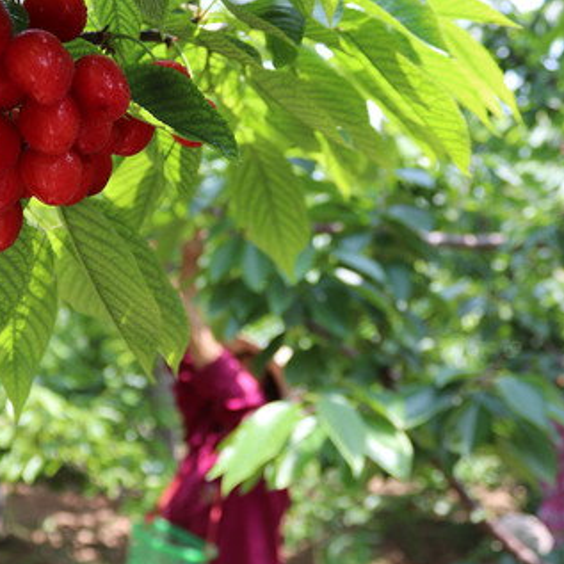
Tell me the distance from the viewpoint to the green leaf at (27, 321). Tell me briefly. I'd say 0.309 metres.
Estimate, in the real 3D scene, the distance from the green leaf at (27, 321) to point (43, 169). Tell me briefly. I get 0.076 metres.
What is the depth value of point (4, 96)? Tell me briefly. 0.242 metres from the camera.
